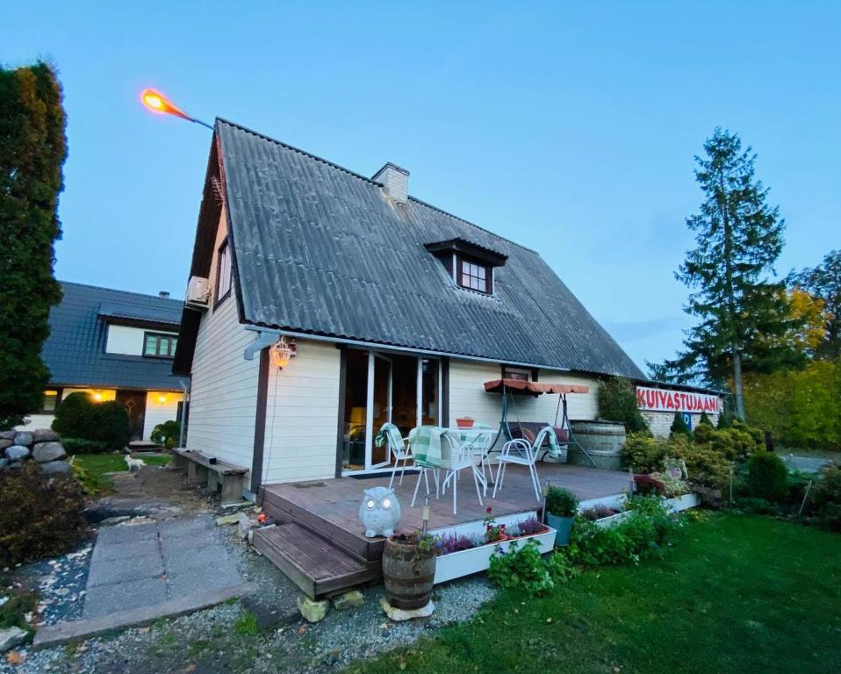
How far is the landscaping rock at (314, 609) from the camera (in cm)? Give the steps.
Edges: (297, 604), (329, 604)
True size ≈ 23.6 cm
Size in pixels = 329 - 297 = 32 px
Focal length ≈ 430 px
Depth = focal length · true size / size in pixels = 430 · 23.6 / 32 = 317.1 cm
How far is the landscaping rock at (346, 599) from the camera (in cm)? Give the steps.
Edges: (332, 602), (364, 597)
True size ≈ 25.1 cm
Size in pixels = √((364 - 332)² + (602 - 597)²) = 32 px
Depth = focal length · true size / size in pixels = 430 · 25.1 / 32 = 337.3 cm
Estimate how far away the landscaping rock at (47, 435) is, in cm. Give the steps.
Edges: (32, 436), (57, 435)
True size ≈ 35.2 cm
Size in pixels = √((57 - 32)² + (436 - 435)²) = 25 px
Depth = focal length · true size / size in pixels = 430 · 35.2 / 25 = 605.4 cm
